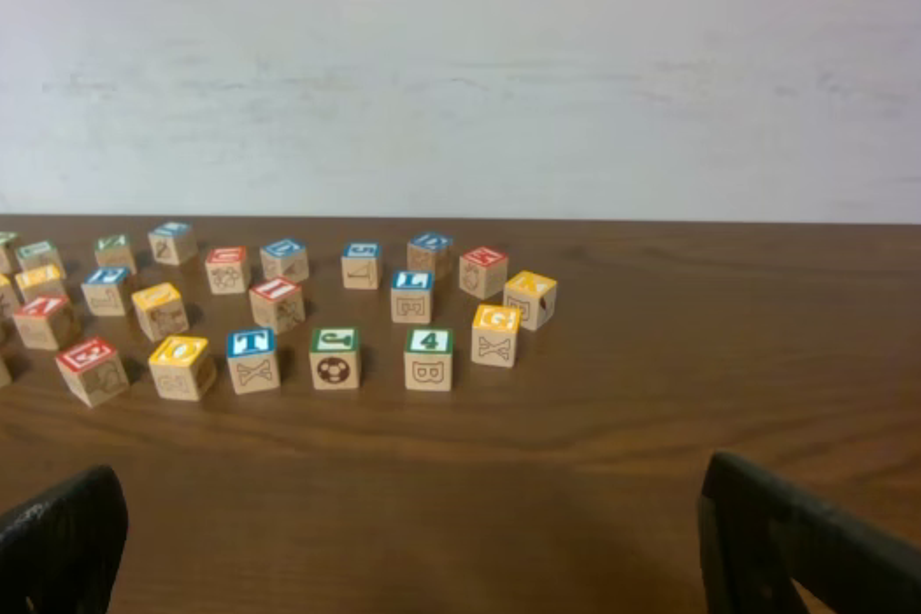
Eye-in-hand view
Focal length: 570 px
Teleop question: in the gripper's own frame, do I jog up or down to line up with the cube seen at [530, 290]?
Down

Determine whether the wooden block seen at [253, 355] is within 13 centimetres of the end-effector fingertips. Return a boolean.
False

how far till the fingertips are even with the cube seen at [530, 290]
12.5 inches

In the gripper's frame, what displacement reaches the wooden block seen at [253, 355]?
Left: 3.8 inches; down: 4.3 inches; forward: 9.7 inches

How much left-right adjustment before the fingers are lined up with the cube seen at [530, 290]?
Right: 3.7 inches

